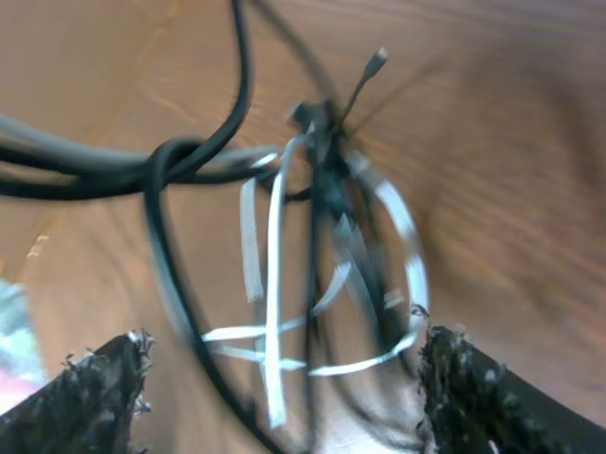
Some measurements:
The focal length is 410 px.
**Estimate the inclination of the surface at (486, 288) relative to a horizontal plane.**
0°

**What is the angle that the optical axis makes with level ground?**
49°

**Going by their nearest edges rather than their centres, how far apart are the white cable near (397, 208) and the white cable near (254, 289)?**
4.6 inches

